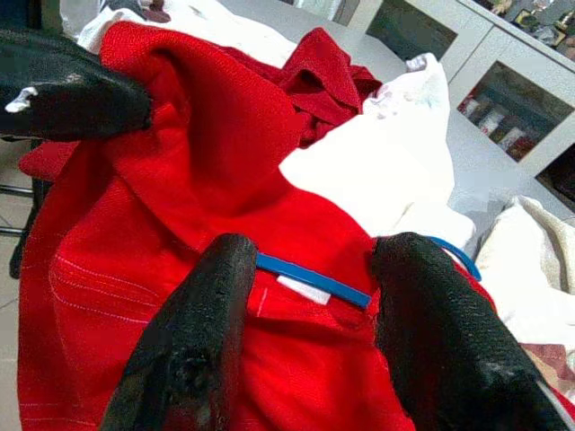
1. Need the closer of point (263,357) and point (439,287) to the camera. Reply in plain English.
Point (439,287), it seems.
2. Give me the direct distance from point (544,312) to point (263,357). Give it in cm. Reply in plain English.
They're about 25.7 cm apart.
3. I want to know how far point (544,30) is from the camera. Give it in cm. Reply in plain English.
About 100.8 cm from the camera.
